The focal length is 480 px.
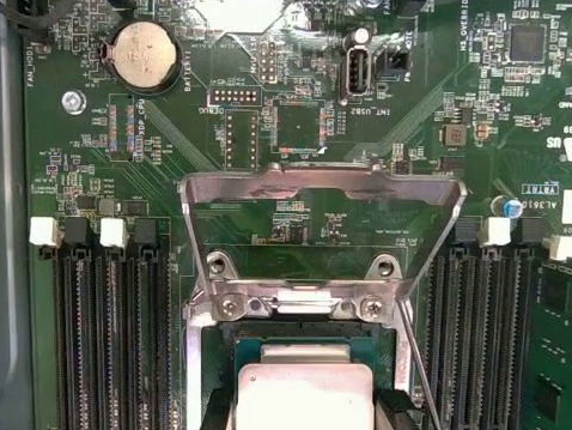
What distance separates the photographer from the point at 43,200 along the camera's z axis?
153 millimetres

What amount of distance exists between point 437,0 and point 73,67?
0.119m

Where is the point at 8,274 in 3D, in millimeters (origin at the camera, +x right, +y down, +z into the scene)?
(-88, 19, 147)

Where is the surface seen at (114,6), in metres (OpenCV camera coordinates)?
(-0.054, -0.065, 0.147)

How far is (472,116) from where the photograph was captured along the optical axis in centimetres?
15.6

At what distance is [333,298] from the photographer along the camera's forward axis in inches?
6.04

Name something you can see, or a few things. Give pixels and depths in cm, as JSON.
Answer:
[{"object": "open socket", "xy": [300, 306], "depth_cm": 15.2}, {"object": "cpu", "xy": [304, 424], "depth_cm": 14.5}, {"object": "green memory stick", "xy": [564, 351], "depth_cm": 14.1}]

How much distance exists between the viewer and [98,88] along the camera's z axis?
0.151 meters

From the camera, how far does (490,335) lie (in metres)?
0.161

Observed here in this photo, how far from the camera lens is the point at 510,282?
0.158 metres

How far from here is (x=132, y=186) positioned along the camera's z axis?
0.154 meters

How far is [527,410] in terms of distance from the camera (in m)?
0.159

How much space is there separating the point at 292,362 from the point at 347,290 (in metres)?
0.029

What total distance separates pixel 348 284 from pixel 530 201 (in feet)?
0.222

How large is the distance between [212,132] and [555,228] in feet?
0.392
